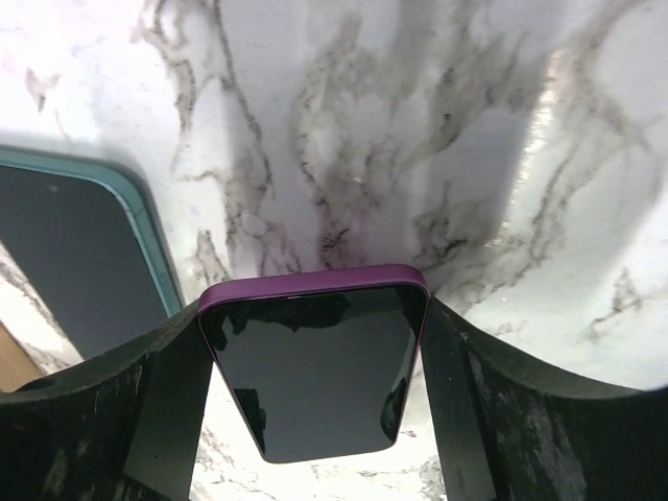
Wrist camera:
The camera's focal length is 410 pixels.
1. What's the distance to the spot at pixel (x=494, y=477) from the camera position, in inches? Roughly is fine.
3 in
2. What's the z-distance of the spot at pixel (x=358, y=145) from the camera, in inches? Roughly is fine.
5 in
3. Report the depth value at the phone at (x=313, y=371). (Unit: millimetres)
155 mm
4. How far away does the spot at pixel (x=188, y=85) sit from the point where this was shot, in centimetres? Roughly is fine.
12 cm
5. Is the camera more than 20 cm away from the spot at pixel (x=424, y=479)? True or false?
True
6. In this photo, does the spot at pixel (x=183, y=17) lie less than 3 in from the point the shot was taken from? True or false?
False
